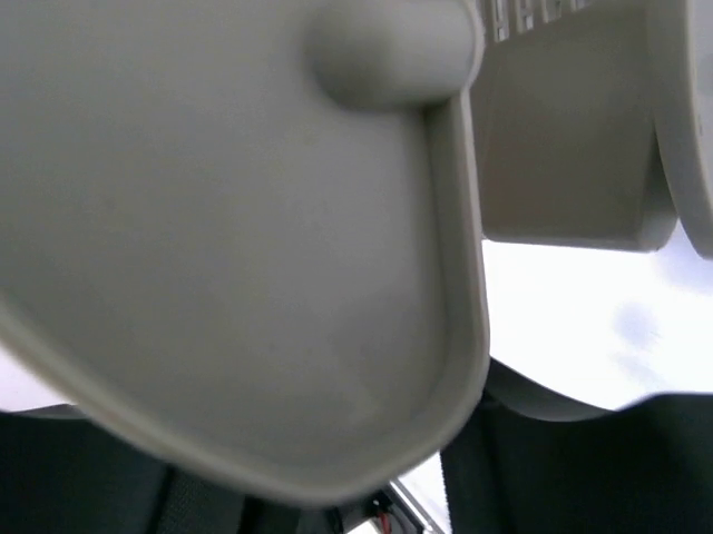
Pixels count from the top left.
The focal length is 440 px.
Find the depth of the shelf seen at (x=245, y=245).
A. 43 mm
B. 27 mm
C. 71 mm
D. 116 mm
C
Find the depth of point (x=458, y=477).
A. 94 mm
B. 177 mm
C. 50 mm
A
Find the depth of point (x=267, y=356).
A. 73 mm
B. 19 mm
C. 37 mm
A
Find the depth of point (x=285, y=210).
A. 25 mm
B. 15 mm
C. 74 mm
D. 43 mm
C
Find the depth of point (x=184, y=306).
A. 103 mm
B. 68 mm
B
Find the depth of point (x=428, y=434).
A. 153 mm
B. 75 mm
B
